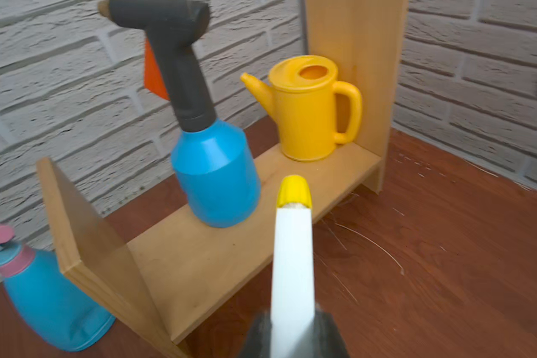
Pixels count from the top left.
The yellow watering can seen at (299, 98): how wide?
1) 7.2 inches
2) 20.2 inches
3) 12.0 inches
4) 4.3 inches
4
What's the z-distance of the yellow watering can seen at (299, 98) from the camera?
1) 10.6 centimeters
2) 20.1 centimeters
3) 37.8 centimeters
3
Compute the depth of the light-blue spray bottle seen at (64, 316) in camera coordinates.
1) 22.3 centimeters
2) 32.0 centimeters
2
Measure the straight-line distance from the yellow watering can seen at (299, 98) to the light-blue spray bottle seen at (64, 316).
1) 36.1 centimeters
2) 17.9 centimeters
1
